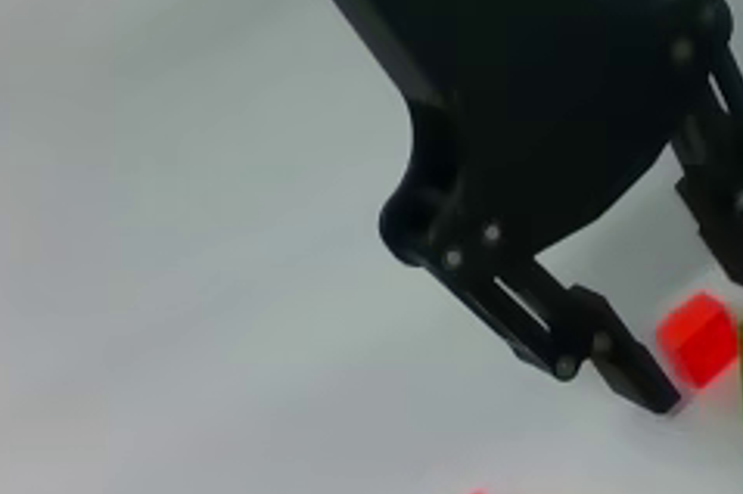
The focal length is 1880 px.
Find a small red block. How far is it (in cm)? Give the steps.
Position in the image: (694, 337)
Endpoints: (678, 308), (725, 374)
Span in the image = sqrt((725 - 678)**2 + (374 - 308)**2) = 81 px
True span ~ 1.9 cm
Distance = focal length * true span / span in the image = 1880 * 1.9 / 81 = 44.1 cm
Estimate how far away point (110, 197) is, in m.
0.615
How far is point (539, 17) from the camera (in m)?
0.371
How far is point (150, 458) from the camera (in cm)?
50.8
